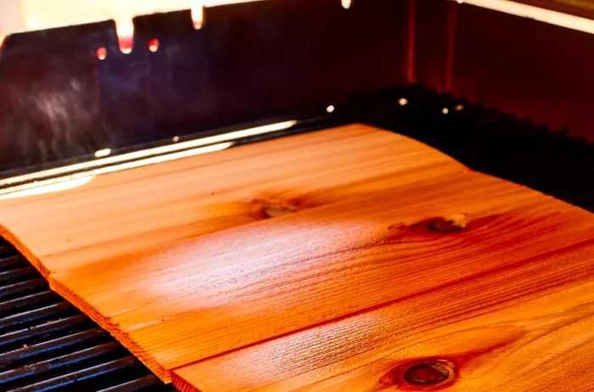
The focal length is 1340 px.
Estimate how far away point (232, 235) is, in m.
0.579
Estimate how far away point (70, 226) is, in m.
0.601
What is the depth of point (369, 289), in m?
0.519
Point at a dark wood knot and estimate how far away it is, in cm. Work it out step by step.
Location: (421, 375)
Endpoints: (379, 381), (455, 370)
Apparent size = √((455 − 379)² + (381 − 370)²) = 77 px
Real size ≈ 2.6 cm
Depth = focal length × real size ÷ apparent size = 1340 × 2.6 ÷ 77 = 45.2 cm
